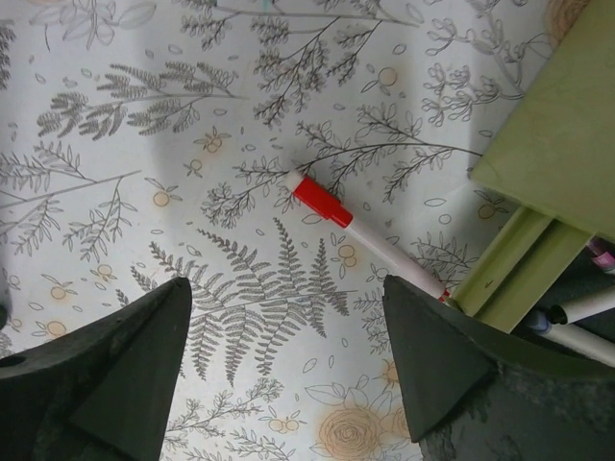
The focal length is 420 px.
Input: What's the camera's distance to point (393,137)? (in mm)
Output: Point (393,137) sits about 219 mm away.
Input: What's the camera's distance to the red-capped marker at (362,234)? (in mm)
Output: The red-capped marker at (362,234) sits about 229 mm away.
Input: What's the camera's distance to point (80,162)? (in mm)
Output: Point (80,162) sits about 219 mm away.
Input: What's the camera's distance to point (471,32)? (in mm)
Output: Point (471,32) sits about 206 mm away.
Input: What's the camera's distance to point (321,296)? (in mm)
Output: Point (321,296) sits about 242 mm away.
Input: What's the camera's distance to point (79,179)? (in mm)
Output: Point (79,179) sits about 222 mm away.
